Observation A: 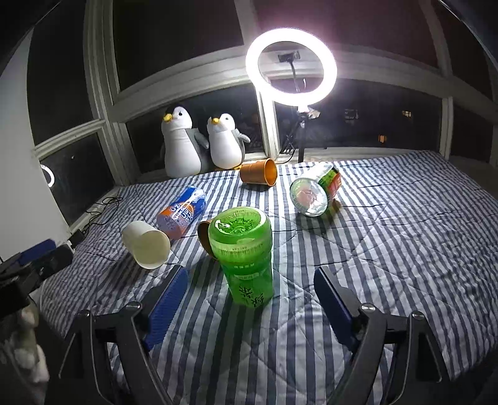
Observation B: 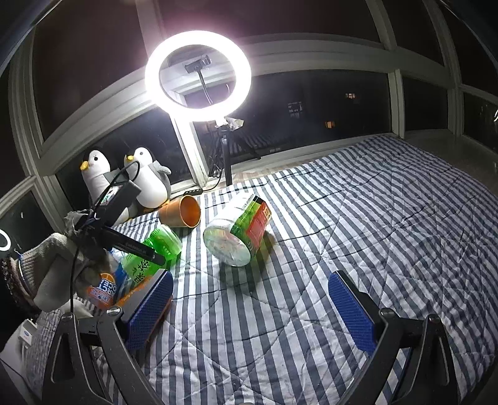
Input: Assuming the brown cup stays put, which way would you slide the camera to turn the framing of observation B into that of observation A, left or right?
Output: left
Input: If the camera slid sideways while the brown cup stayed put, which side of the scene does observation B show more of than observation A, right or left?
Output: right
